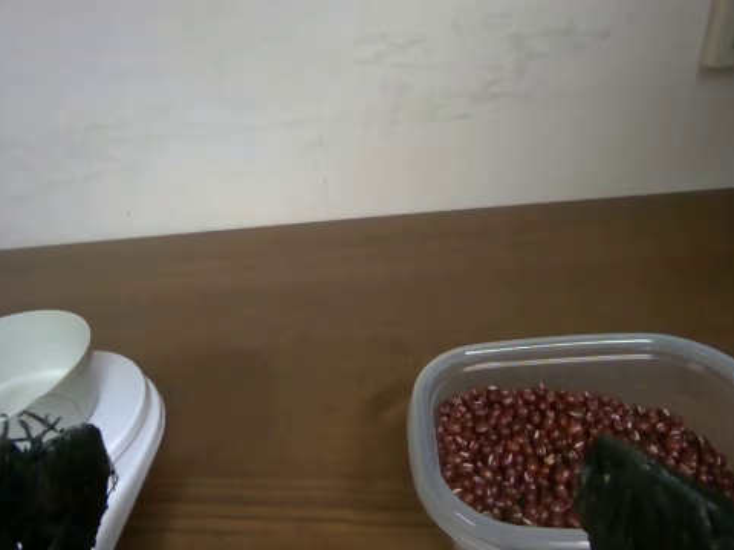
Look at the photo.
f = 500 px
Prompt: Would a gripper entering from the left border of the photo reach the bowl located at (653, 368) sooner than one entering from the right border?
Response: no

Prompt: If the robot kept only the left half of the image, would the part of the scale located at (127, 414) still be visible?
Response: yes

